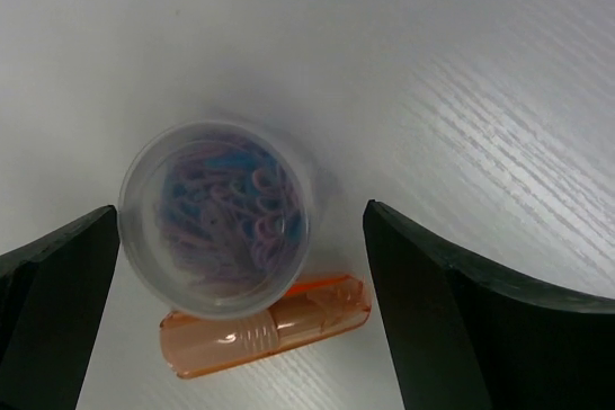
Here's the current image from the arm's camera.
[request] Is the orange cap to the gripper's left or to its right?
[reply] right
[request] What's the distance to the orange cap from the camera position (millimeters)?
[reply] 159 mm
